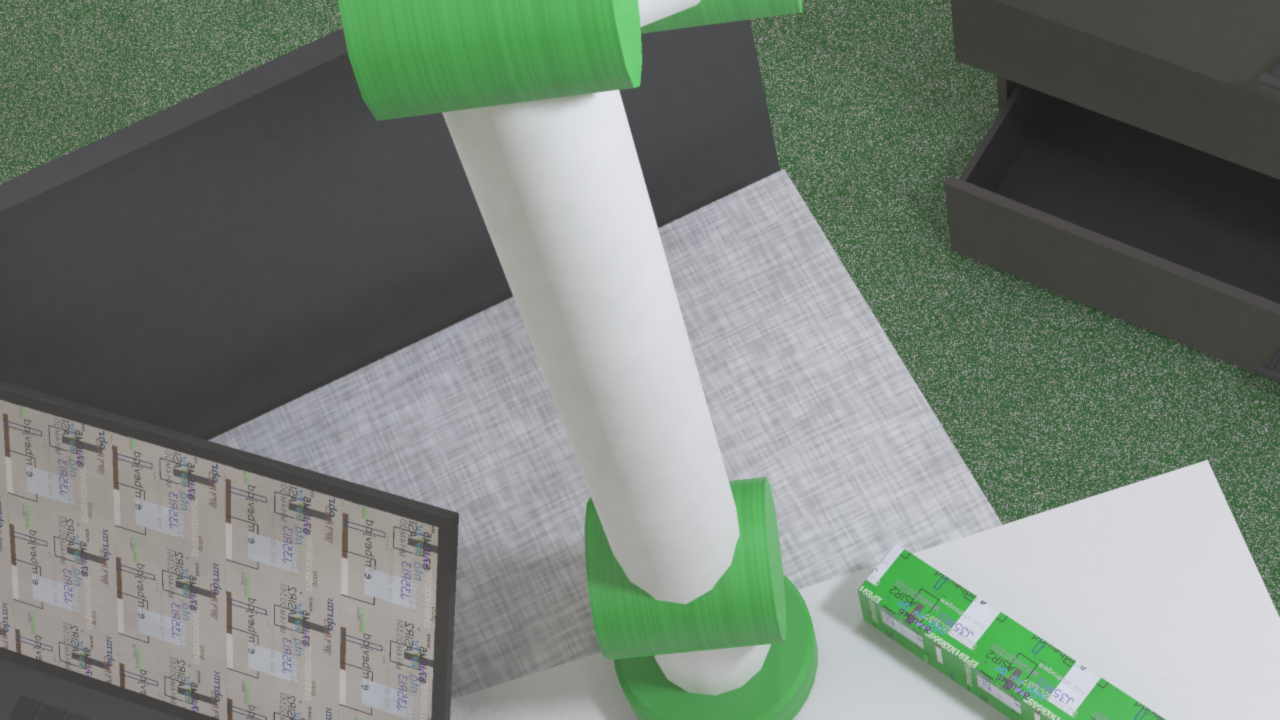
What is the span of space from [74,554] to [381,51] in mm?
698

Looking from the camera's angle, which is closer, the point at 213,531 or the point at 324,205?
the point at 213,531

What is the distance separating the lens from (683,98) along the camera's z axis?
165.1cm

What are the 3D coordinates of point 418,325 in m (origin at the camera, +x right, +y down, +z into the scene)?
(-0.161, -0.025, 1.729)

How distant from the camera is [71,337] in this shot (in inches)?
62.05

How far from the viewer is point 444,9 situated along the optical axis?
0.90 meters

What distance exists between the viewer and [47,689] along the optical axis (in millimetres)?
1559

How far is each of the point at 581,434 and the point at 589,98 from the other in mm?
264

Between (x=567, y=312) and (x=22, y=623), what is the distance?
63.0 cm

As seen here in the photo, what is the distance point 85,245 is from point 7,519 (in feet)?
0.60

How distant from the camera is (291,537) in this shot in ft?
4.70

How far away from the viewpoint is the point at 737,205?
1.68 meters

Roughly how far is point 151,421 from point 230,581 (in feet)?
0.84

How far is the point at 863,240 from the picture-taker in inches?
105.95

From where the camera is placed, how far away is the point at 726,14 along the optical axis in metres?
1.12

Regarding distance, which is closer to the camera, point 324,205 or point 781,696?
point 781,696

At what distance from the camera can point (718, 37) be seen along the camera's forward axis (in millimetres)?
1615

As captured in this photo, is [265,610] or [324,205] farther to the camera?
[324,205]

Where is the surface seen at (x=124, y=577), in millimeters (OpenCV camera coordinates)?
(-326, 138, 1501)

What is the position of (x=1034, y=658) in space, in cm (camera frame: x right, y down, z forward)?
(23.6, 17.9, 142.0)

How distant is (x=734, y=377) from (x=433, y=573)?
0.988ft
